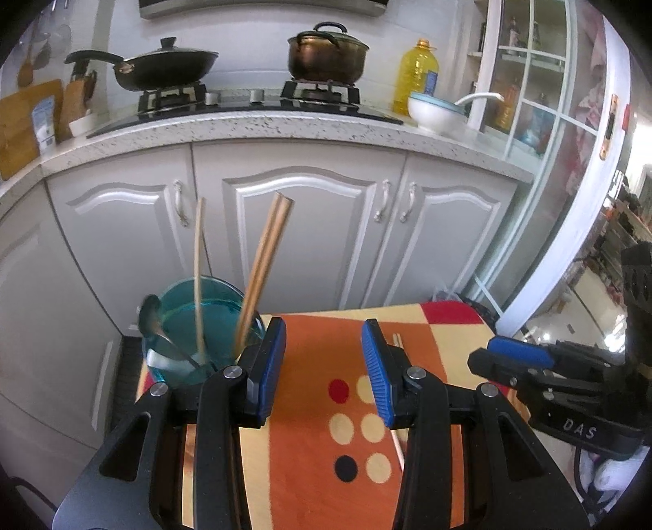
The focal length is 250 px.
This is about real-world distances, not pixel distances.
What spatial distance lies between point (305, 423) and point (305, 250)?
0.424m

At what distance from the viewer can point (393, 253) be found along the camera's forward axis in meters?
0.688

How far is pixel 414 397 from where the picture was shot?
7.2cm

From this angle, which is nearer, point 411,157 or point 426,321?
point 426,321

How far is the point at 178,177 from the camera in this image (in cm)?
42.4

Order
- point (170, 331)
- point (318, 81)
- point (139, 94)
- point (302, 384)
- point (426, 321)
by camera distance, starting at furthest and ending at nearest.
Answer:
point (139, 94) > point (318, 81) > point (426, 321) > point (302, 384) > point (170, 331)

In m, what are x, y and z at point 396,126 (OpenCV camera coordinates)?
(0.153, -0.289, 0.448)

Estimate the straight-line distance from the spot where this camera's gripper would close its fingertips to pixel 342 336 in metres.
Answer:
0.252

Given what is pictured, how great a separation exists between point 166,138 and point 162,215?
18.5 centimetres

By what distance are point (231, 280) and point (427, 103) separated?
65.7 cm

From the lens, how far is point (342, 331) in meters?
0.378

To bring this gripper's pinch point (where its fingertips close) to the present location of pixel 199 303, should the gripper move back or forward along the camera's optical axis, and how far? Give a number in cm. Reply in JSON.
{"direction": "forward", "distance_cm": 8.3}

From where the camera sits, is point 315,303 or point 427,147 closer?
point 427,147

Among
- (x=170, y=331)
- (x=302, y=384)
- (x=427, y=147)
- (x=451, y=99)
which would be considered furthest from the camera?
(x=451, y=99)

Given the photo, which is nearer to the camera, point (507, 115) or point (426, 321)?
point (426, 321)

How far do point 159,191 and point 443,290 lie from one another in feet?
2.885

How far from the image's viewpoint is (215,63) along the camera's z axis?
0.652m

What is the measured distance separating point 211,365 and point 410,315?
0.330m

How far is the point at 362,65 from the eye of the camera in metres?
0.530

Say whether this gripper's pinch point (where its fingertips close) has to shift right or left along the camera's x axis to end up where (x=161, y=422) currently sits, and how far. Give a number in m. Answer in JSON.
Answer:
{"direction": "left", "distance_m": 0.047}

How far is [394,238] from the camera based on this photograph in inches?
25.54

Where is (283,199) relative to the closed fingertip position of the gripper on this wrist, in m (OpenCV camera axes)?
(-0.029, -0.085, 0.053)

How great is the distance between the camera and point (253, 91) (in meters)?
0.429

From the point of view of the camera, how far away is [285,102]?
1.710 feet

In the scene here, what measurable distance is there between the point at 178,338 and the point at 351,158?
44.1 centimetres

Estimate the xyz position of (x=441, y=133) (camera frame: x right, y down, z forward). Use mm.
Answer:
(288, -322, 498)

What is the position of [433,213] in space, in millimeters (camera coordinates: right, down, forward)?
(294, -143, 613)
